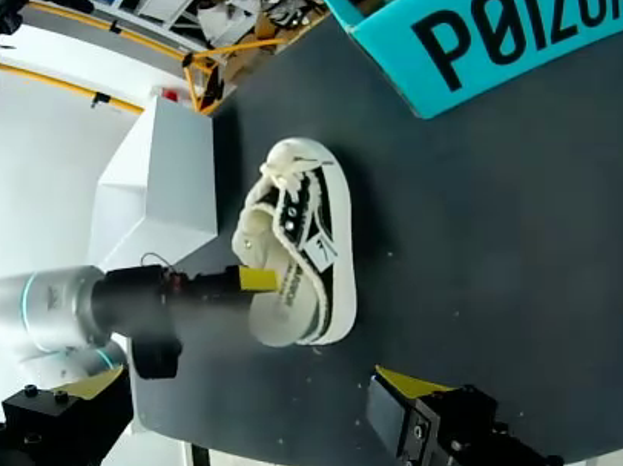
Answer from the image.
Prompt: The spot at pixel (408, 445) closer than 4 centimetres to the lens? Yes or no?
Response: No.

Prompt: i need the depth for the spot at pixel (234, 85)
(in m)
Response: Its depth is about 2.050 metres.

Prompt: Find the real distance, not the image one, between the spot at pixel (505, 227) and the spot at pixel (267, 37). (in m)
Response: Roughly 2.179 metres.

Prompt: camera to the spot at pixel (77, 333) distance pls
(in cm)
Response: About 25.1 centimetres.

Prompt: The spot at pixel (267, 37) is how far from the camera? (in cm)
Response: Depth: 193.0 centimetres.

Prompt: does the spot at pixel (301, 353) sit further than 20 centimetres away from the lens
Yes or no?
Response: Yes.

